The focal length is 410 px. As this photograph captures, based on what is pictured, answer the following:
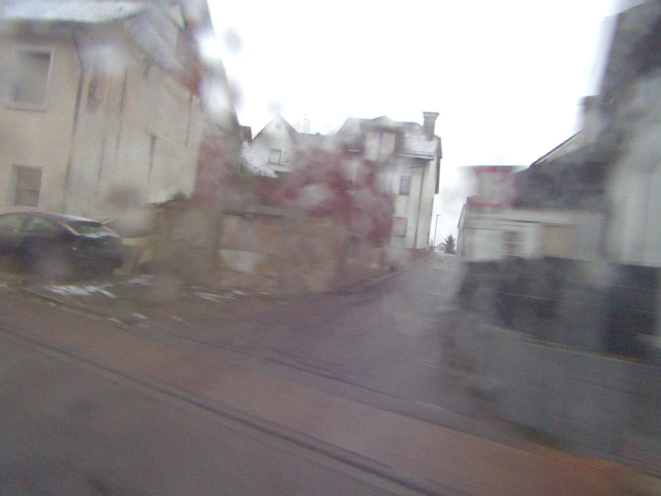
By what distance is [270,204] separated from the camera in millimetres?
11085

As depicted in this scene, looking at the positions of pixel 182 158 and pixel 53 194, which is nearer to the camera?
pixel 53 194

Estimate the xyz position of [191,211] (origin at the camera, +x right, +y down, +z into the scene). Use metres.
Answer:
(-3.83, -0.96, 11.56)

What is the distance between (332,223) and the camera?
1087cm

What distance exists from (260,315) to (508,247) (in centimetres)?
589

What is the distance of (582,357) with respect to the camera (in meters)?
3.51

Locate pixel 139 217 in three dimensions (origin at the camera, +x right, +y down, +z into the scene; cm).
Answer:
(-589, -91, 1297)

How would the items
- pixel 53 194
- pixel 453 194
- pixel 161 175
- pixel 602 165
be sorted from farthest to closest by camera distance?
pixel 161 175 > pixel 53 194 > pixel 453 194 > pixel 602 165

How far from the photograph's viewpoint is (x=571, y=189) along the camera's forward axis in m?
8.86

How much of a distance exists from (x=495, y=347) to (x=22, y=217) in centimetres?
1416

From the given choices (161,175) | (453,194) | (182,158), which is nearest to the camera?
(453,194)

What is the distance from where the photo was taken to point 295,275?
10773mm

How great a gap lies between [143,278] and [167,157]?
6.58 meters

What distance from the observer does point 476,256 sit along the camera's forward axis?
954cm

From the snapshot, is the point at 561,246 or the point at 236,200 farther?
the point at 236,200

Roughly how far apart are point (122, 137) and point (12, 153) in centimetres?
305

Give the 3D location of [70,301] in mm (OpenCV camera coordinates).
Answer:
(-4678, 923, 7591)

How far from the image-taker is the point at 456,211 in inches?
219

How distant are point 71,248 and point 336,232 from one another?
20.5 ft

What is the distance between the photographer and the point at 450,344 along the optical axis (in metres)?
6.76

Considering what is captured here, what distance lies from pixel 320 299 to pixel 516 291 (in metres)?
6.21

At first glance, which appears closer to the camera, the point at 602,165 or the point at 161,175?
the point at 602,165

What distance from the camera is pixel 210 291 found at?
1056cm
